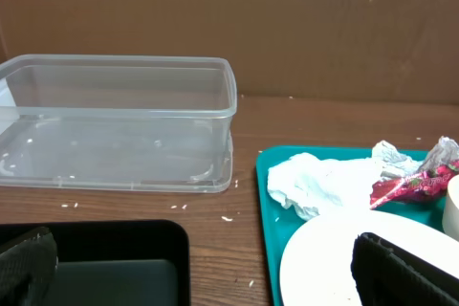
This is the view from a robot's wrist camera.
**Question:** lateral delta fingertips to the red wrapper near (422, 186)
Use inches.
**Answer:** right by 8.9 inches

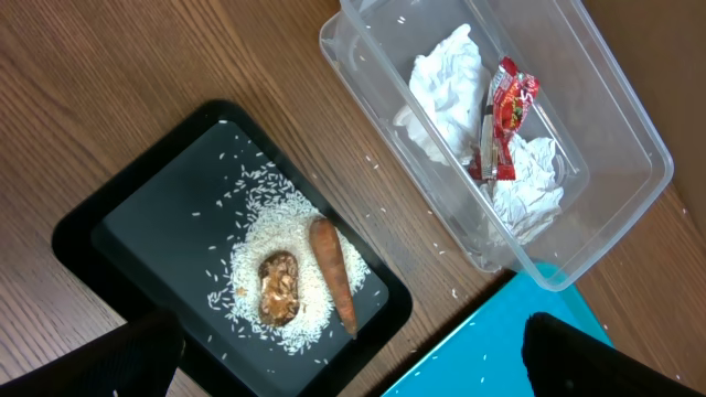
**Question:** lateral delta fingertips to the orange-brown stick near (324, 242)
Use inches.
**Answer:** left by 1.1 inches

